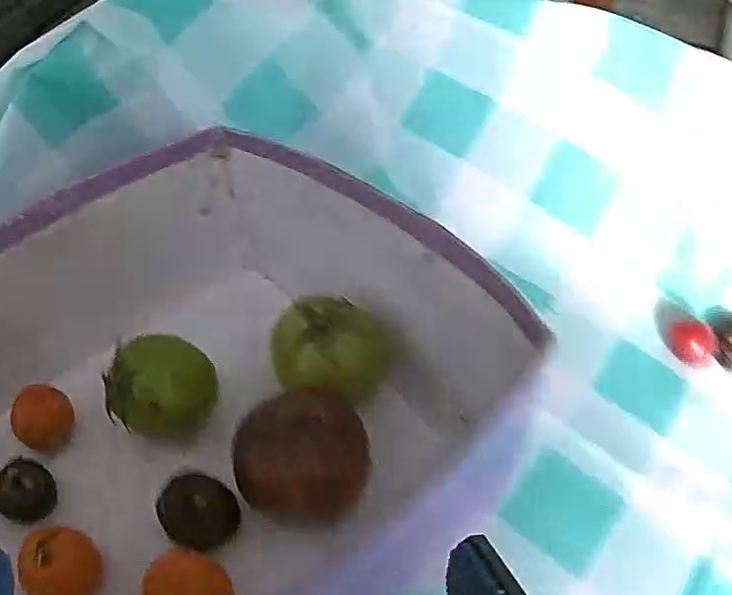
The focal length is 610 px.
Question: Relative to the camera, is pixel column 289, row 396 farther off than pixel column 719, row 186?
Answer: No.

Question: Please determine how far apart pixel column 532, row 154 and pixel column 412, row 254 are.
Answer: 7.9 inches.

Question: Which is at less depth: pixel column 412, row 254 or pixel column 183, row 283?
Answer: Pixel column 412, row 254.

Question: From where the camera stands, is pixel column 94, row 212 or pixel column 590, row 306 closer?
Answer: Pixel column 94, row 212.

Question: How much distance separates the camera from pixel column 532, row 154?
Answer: 17.5 inches.

